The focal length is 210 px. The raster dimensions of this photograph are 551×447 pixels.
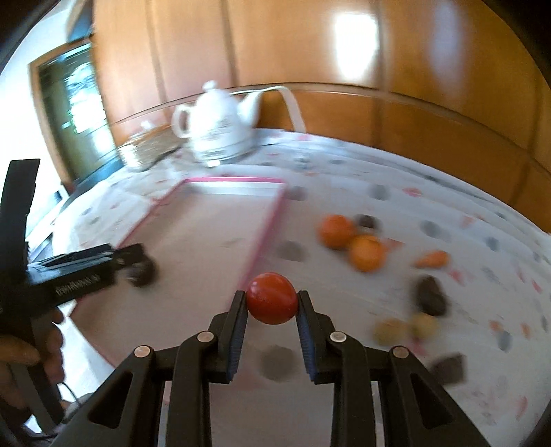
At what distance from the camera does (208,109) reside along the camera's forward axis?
1.210 ft

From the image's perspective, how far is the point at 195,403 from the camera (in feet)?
0.149

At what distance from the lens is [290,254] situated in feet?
0.760

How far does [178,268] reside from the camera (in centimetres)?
22.8

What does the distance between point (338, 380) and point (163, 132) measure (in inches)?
27.61

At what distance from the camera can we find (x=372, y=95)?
1.068 feet

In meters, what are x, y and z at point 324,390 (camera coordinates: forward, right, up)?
(0.130, 0.042, -0.116)

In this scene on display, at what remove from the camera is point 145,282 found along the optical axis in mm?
204

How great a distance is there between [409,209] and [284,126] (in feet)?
1.206

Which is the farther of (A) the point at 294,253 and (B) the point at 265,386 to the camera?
(A) the point at 294,253

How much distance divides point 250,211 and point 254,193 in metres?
0.041

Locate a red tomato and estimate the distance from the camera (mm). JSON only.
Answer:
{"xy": [272, 298], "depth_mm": 104}

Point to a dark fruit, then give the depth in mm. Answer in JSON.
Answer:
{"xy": [430, 296], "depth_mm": 153}

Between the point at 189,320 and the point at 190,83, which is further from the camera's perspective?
the point at 190,83

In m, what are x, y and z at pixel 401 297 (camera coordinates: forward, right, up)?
(0.183, 0.135, -0.059)

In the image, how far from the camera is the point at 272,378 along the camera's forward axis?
5.56 inches

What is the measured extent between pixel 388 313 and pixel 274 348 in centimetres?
11.2

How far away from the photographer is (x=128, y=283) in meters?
0.216

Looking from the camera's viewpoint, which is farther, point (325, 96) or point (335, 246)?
point (325, 96)
